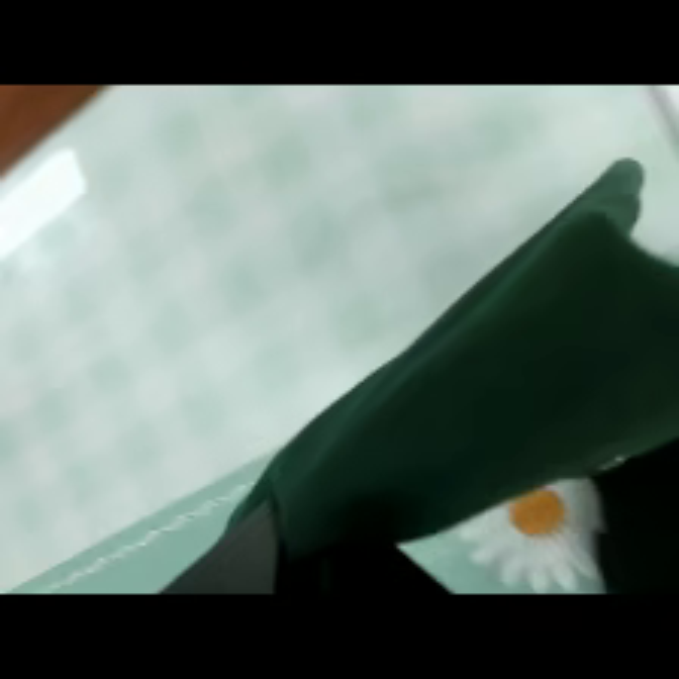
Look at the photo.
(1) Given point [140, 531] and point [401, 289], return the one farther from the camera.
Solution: point [140, 531]
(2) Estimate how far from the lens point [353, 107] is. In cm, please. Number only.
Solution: 55.4
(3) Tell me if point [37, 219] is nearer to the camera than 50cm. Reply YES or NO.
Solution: NO
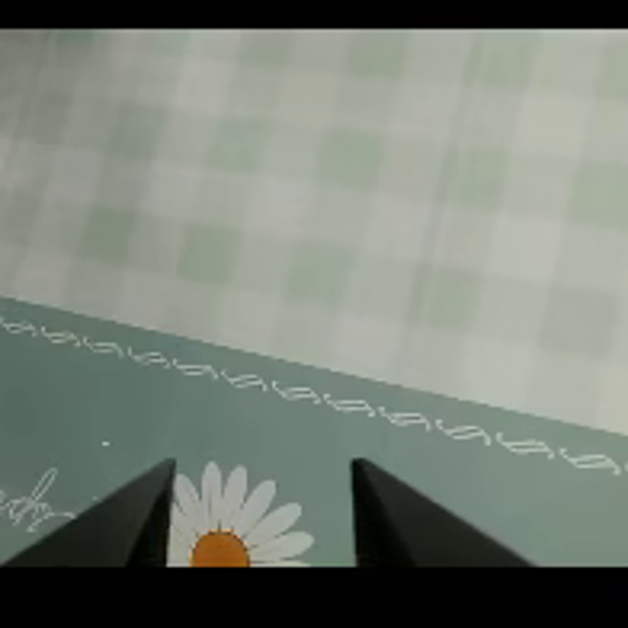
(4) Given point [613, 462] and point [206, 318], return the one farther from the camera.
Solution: point [206, 318]
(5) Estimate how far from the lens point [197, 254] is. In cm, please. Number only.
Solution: 50.1
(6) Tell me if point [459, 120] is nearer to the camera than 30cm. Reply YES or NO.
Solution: NO
